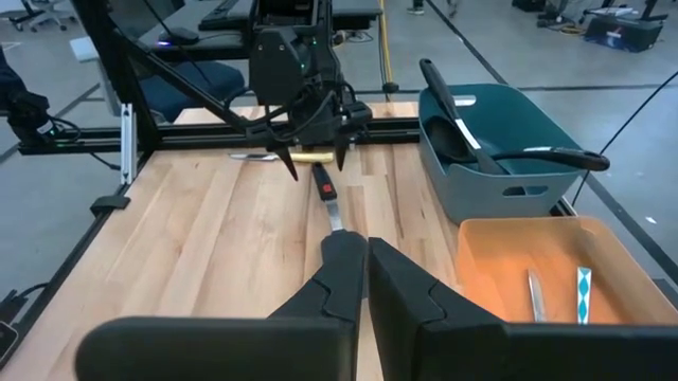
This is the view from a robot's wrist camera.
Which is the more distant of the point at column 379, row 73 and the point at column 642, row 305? The point at column 379, row 73.
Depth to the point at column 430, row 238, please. 51.0 cm.
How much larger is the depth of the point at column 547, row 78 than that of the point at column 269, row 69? 256.6 cm.
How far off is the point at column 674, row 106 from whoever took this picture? 250.0 cm.
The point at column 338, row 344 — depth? 3.5 cm.
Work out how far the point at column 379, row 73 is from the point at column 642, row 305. 297.8 cm.
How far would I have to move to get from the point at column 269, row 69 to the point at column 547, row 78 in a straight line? 330.5 cm.
